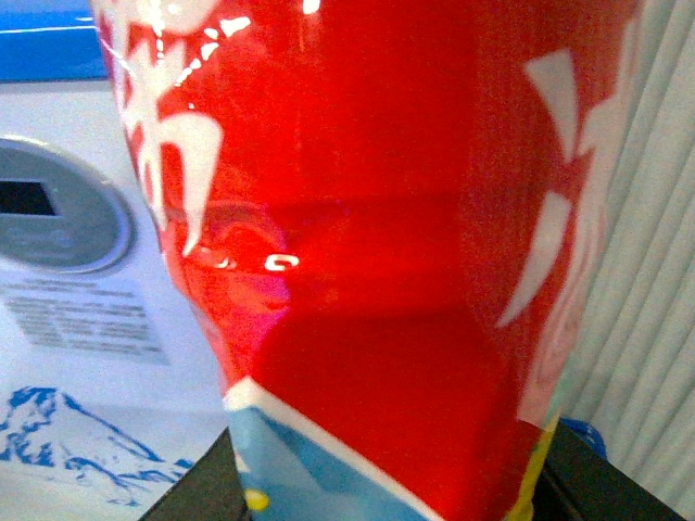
Can you tell how far the point at (122, 278) is from the camera, in cm? Number only.

20.7

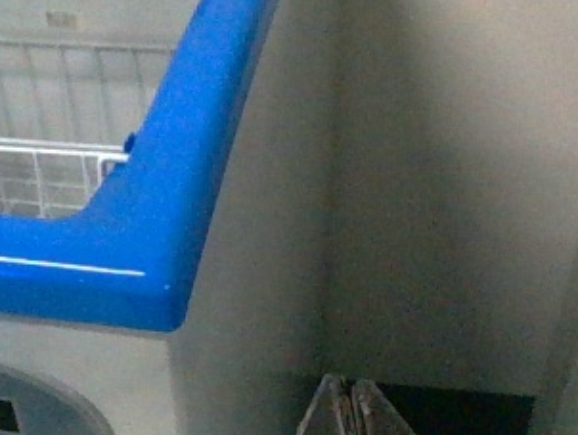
Can you tell how far the point at (200, 409) is from the camera, in cm? Number only.

29.2

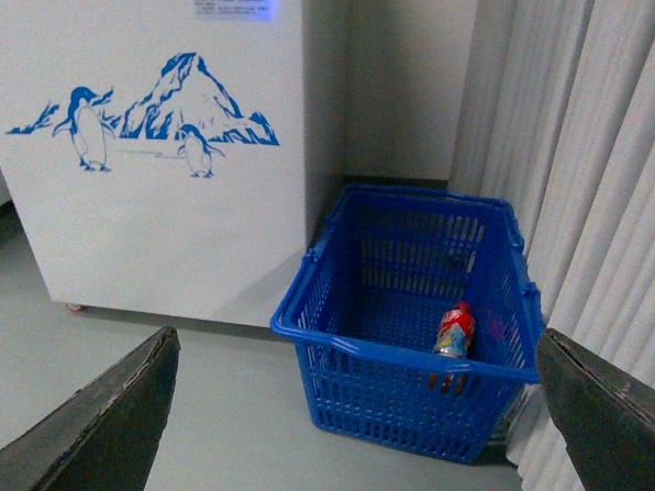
Can you tell how far the point at (348, 220) is from the camera, in cm? Number only.

85.9

